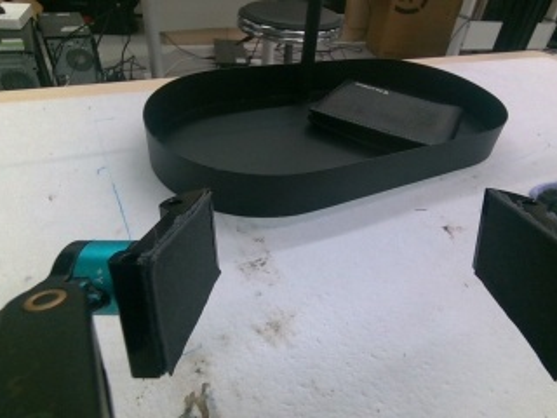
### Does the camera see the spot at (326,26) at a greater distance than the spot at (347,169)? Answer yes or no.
yes

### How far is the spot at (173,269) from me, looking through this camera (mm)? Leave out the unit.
79

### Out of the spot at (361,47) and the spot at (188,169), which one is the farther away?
spot at (361,47)

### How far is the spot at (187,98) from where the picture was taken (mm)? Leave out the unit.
302

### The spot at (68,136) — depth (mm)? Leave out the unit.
282

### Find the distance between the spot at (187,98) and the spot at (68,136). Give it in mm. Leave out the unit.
87

